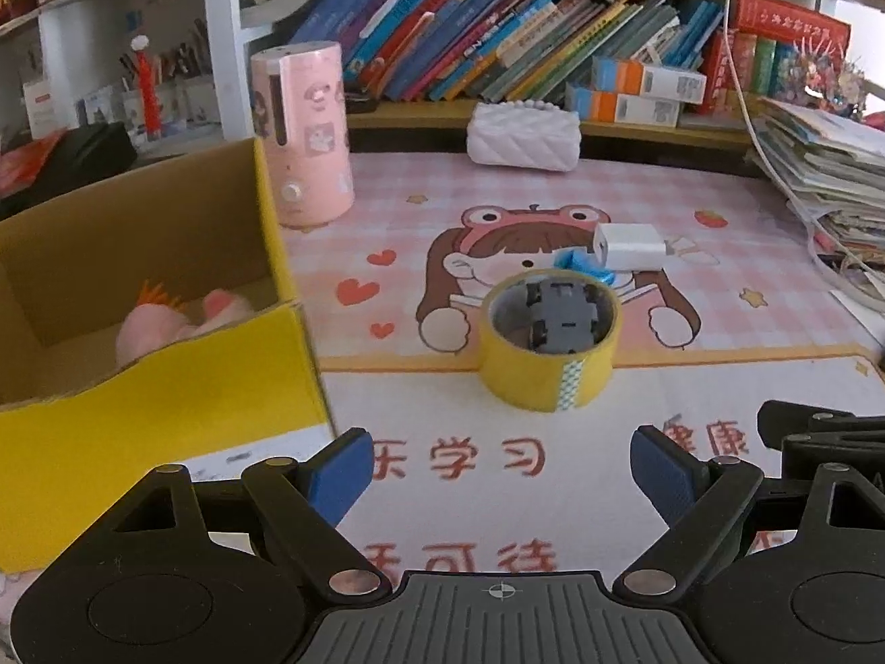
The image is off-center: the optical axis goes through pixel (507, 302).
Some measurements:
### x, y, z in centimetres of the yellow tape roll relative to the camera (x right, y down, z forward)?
(1.2, 3.6, 27.4)

